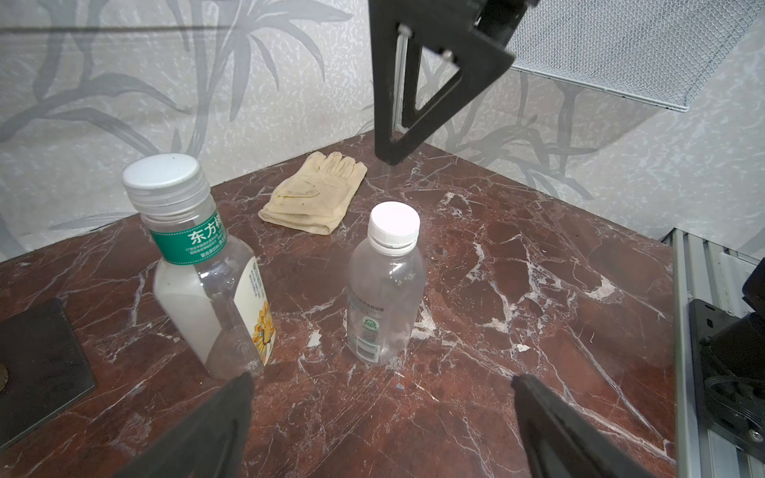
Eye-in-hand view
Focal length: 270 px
For the log: distance between the cream glove seen at (309, 201) and the white cap seen at (394, 220)?
Answer: 0.322 m
Do you know how wide the white cap seen at (394, 220) is?
Answer: 0.038 m
Ranking the white cap seen at (394, 220) and the cream glove by distance from the camera, which comes out farther?
Answer: The cream glove
